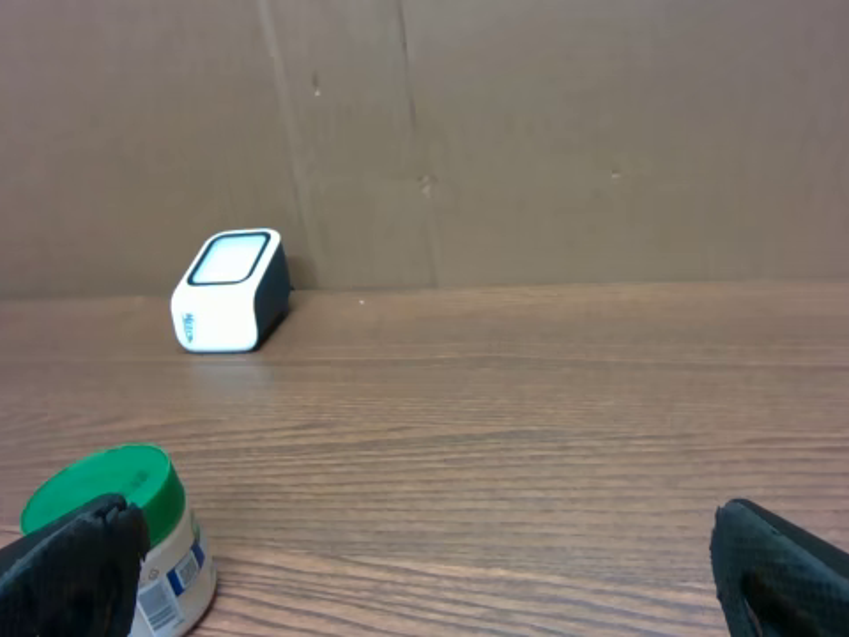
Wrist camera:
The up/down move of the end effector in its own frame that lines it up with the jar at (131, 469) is 11.2 centimeters down.
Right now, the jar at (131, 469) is 23.9 centimeters from the gripper tips.
